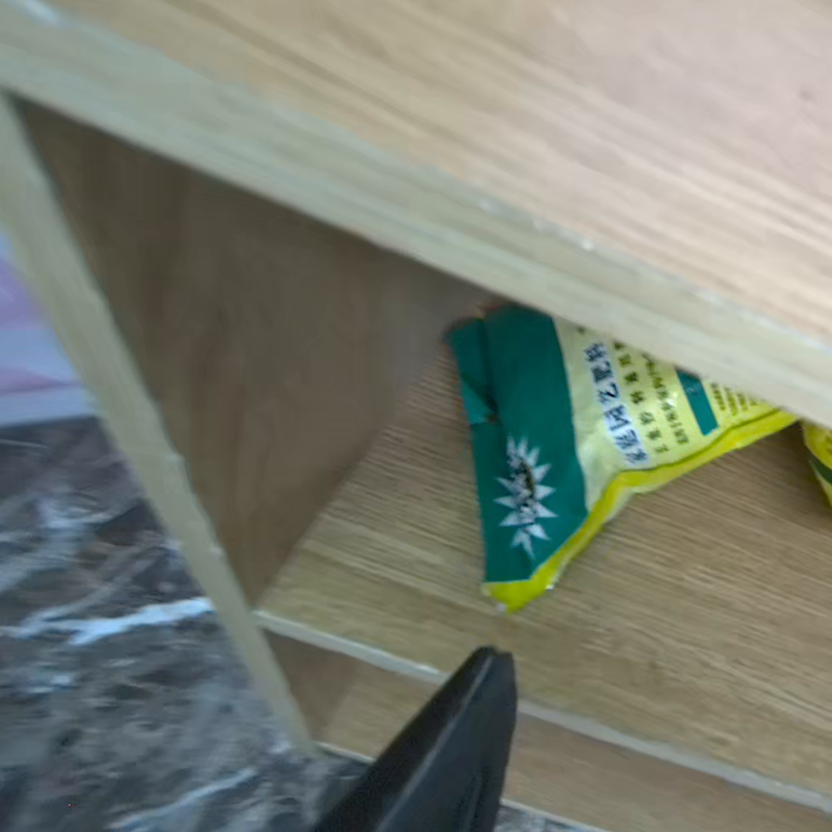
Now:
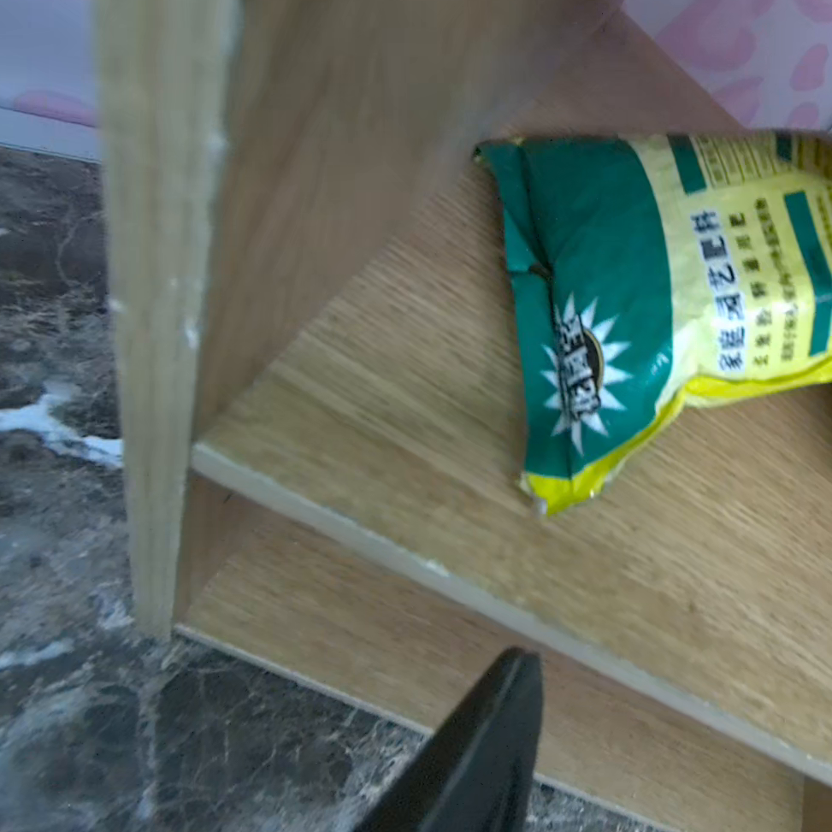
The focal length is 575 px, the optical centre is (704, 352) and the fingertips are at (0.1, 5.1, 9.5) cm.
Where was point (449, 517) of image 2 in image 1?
[436, 628]
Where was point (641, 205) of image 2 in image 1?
[550, 350]
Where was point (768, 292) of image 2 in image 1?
[645, 397]
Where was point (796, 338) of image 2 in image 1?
[682, 425]
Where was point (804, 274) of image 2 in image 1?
[673, 374]
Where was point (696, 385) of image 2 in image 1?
[625, 479]
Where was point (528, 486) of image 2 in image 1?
[491, 592]
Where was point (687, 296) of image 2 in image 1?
[584, 416]
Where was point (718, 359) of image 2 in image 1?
[625, 457]
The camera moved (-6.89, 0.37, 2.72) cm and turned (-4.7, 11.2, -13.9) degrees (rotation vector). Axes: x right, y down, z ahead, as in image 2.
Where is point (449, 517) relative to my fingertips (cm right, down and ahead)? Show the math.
Match in image 1: (436, 628)
Lens distortion: small
Without the rotation = (436, 628) rotated by (4.7, -11.2, 13.9) degrees = (234, 512)
Disparity in x = 234 - 449 = -215 px
Pixels from centre = 234 - 704 = -470 px
Depth = (focal length * move right - pixels from centre * move ahead) / disparity = (575 * (-6.89) - (-470) * 2.72) / (-215) = (-3961.75 - (-1278.4)) / (-215) = -2683.35 / (-215) = 12.5 cm
Right of the camera ~ -5.5 cm
Down from the camera ~ 3.3 cm
From the fingertips = (right, down, depth) - fingertips = (-5.5, 3.3, 12.5) - (0.1, 5.1, 9.5) = (-5.6, -1.8, 3.0) cm
Between the fingers? no
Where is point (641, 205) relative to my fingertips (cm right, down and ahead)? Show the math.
Match in image 1: (550, 350)
Lens distortion: small
Without the rotation = (550, 350) rotated by (4.7, -11.2, 13.9) degrees = (432, 247)
Disparity in x = 432 - 641 = -209 px
Pixels from centre = 432 - 704 = -272 px
Depth = (focal length * move right - pixels from centre * move ahead) / disparity = (575 * (-6.89) - (-272) * 2.72) / (-209) = (-3961.75 - (-739.84)) / (-209) = -3221.91 / (-209) = 15.4 cm
Right of the camera ~ -1.7 cm
Down from the camera ~ -3.7 cm
From the fingertips = (right, down, depth) - fingertips = (-1.7, -3.7, 15.4) - (0.1, 5.1, 9.5) = (-1.8, -8.8, 5.9) cm
Between the fingers? no
